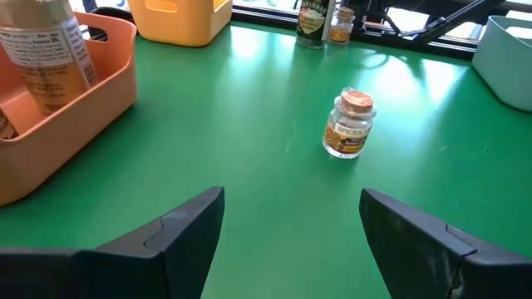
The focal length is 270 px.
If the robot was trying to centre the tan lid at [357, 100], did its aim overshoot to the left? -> Yes.
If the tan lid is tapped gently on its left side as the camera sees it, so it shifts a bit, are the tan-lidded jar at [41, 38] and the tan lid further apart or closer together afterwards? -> Further apart.
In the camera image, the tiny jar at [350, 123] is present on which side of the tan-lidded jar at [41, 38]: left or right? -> Right.
